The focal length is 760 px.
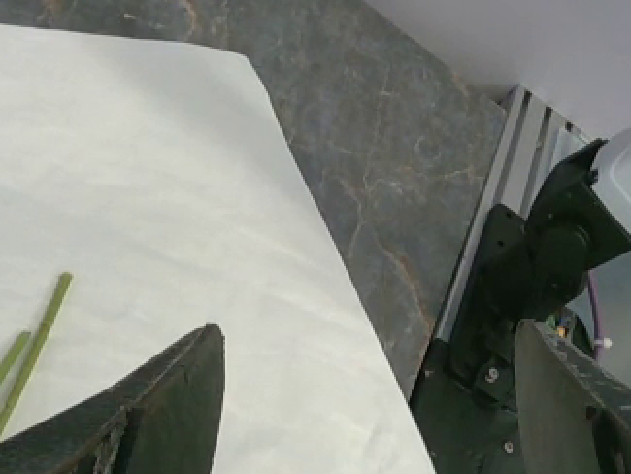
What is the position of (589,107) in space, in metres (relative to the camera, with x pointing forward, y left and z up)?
(0.829, -0.306, 0.145)

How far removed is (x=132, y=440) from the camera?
9.5 centimetres

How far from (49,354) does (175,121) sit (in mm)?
203

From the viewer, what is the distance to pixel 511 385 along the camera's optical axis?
55.8 cm

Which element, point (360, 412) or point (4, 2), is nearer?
point (360, 412)

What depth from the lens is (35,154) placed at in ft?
1.599

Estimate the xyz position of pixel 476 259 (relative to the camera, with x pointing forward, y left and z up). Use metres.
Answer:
(0.626, -0.135, -0.019)

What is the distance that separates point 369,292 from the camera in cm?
56.0

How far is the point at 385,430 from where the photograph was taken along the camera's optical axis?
1.625ft

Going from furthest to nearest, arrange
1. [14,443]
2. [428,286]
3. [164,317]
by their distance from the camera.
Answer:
1. [428,286]
2. [164,317]
3. [14,443]

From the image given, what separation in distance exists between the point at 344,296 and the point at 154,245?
0.138 metres

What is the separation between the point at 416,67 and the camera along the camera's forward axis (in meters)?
0.752

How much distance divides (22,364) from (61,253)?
2.92 inches

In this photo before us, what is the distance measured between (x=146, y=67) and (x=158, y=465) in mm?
502

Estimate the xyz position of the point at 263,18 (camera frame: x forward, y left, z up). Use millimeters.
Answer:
(675, 45, 192)

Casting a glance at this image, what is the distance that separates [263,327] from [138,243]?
0.095 m

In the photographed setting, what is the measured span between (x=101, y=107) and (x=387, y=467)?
0.306m

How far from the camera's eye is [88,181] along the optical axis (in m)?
0.495

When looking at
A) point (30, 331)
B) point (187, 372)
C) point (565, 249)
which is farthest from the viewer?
point (565, 249)

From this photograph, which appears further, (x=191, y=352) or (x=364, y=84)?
(x=364, y=84)

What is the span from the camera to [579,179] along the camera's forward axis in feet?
1.656

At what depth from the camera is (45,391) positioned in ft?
1.346
